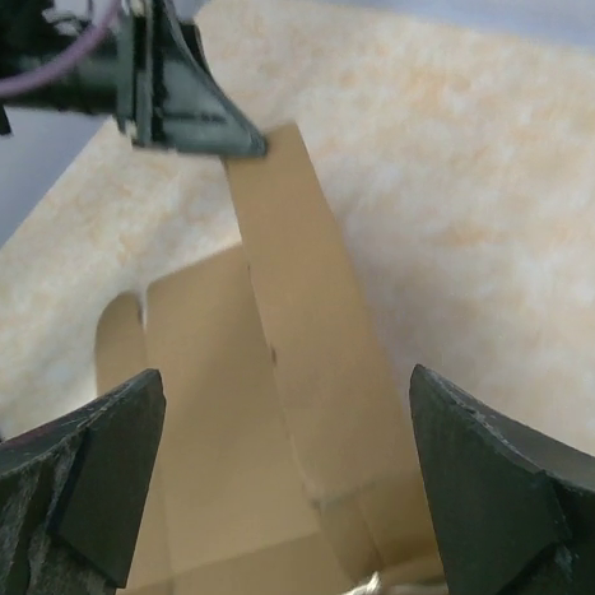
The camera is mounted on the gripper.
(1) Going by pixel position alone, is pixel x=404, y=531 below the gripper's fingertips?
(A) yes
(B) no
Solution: A
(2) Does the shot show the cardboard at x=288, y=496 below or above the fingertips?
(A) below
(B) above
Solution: A
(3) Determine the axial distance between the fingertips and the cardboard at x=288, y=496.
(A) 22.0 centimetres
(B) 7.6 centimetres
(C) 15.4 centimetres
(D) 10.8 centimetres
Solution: B
